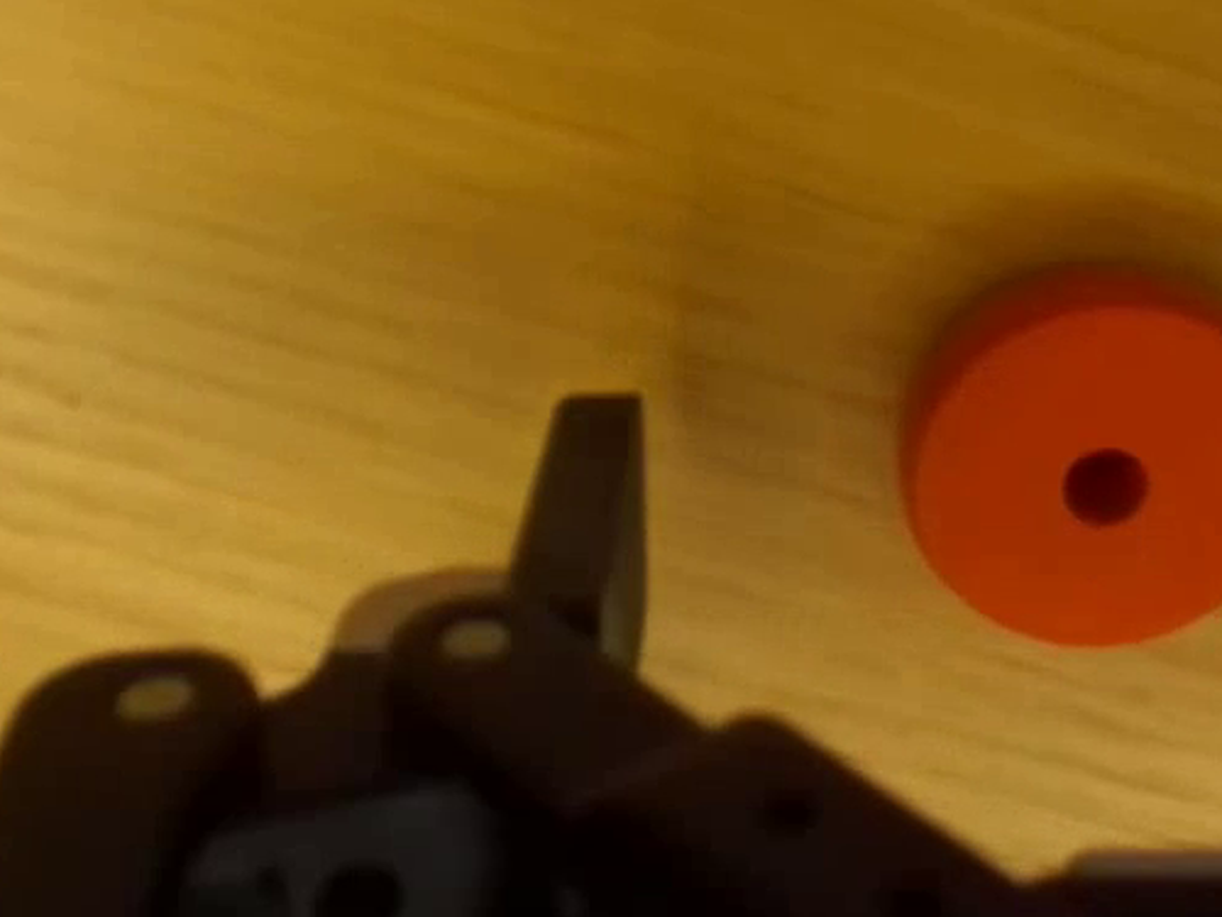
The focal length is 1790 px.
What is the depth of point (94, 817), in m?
0.097
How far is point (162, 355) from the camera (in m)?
0.168
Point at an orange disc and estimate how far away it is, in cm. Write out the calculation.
Position in the image: (1105, 456)
Edge pixels: (1014, 630), (1183, 291)
Apparent size = √((1183 − 1014)² + (630 − 291)²) = 379 px
Actual size ≈ 3.6 cm
Depth = focal length × actual size ÷ apparent size = 1790 × 3.6 ÷ 379 = 17.0 cm
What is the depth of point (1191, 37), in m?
0.158
